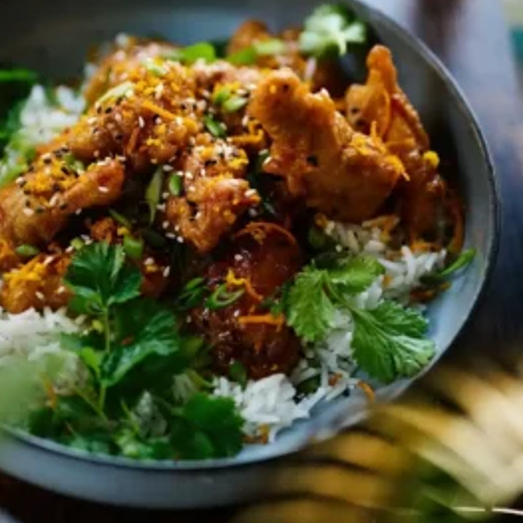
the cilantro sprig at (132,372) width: 6 cm.
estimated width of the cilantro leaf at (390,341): 3 cm.
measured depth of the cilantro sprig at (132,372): 57 cm.
